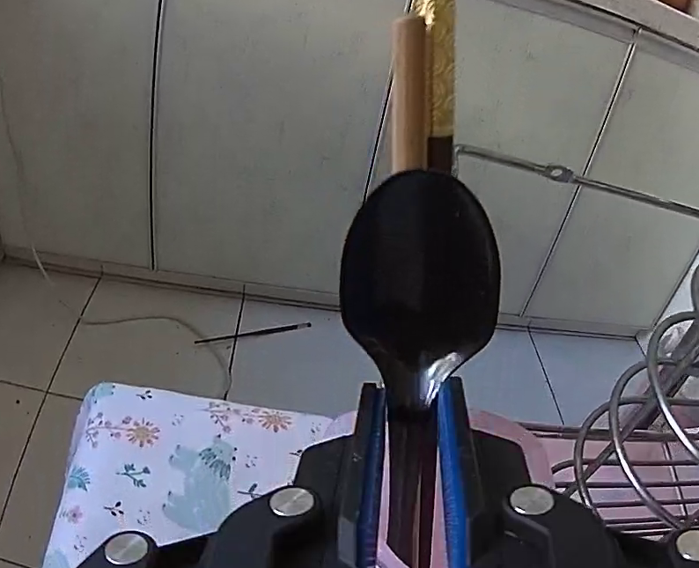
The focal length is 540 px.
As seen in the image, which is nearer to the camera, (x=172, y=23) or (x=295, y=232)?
(x=172, y=23)

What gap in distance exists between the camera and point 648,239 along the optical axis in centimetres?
102.6

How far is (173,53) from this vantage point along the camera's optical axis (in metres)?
0.785

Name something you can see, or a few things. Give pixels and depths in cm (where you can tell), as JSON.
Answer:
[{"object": "gold band", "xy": [441, 65]}, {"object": "floral cloth", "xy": [146, 461], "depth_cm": 29.0}, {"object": "light wooden chopstick", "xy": [408, 92], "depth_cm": 10.9}, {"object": "black spoon", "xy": [421, 275], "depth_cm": 12.0}, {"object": "wire rack", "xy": [630, 488]}]

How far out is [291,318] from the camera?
112.0 centimetres

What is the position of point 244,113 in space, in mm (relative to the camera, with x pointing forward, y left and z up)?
(856, 178, 279)

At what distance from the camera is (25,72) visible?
2.564ft

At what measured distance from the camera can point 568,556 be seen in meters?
0.064

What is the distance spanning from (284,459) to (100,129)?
2.542 ft

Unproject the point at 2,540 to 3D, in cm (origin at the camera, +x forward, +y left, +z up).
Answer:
(61.8, 52.5, -38.1)

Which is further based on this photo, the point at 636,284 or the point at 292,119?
the point at 636,284

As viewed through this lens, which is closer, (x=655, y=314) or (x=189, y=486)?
(x=189, y=486)

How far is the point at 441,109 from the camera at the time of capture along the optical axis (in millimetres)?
111

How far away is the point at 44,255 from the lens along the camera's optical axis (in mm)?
1032

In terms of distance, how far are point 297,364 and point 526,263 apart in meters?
0.498

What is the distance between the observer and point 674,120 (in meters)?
0.852

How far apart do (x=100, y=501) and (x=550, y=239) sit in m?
0.956

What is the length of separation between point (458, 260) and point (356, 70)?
772 mm
